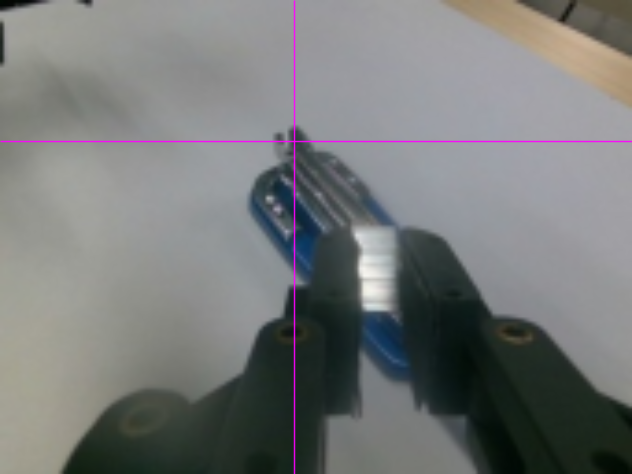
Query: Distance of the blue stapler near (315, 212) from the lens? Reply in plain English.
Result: Around 208 mm.
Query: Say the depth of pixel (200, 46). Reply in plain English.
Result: The depth is 361 mm.
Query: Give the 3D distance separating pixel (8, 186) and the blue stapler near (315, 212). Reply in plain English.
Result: Looks like 197 mm.
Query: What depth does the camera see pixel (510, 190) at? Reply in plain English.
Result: Around 242 mm.
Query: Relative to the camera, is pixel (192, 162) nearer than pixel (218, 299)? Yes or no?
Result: no
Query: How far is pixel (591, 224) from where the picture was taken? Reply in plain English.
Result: The camera is 224 mm from pixel (591, 224).
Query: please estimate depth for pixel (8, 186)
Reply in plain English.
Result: It's 269 mm away.
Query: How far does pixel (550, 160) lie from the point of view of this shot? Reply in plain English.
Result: Close to 255 mm.
